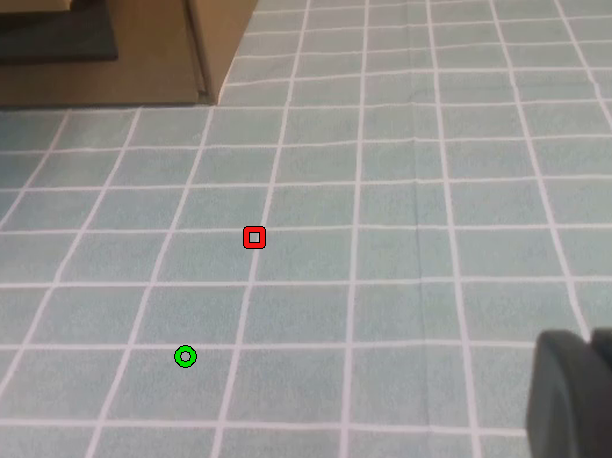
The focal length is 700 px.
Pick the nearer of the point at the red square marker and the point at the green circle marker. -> the point at the green circle marker
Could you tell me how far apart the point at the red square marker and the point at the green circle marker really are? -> 0.082 meters
